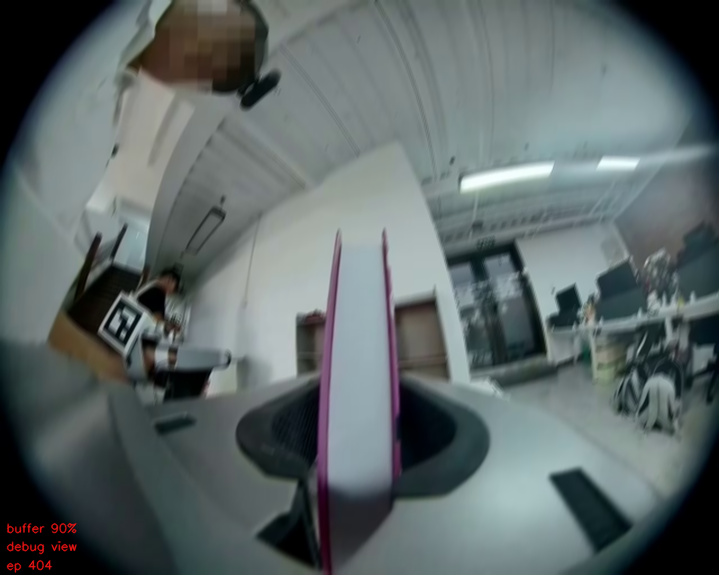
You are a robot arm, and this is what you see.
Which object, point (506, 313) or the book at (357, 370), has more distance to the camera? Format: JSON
{"result": "point (506, 313)"}
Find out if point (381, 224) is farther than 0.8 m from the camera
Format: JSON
{"result": true}
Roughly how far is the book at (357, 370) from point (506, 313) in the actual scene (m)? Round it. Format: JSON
{"result_m": 4.0}
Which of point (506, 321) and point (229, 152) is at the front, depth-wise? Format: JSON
{"result": "point (229, 152)"}
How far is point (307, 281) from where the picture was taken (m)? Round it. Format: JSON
{"result_m": 1.3}
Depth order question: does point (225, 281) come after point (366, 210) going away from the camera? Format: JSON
{"result": true}
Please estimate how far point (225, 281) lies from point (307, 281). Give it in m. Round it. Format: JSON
{"result_m": 1.8}
